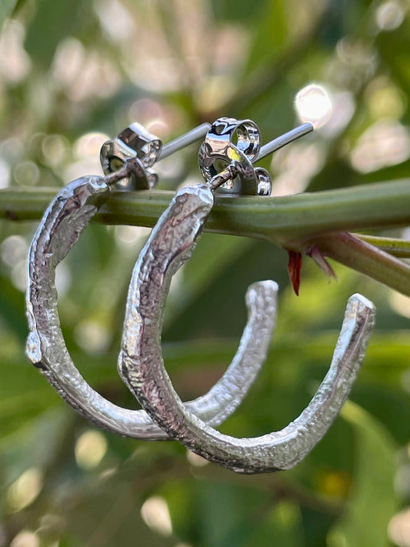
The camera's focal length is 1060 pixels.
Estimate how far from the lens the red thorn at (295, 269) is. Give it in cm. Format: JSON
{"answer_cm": 7.5}

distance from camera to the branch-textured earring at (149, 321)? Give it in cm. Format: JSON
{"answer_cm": 6.9}

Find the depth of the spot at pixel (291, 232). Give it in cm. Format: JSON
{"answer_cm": 7.0}

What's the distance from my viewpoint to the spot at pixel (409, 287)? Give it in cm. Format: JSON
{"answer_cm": 7.2}

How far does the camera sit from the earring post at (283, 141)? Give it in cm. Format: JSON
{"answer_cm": 7.9}

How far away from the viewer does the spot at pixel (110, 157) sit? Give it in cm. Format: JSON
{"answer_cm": 8.2}

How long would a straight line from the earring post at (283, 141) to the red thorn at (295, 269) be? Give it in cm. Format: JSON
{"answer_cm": 1.0}

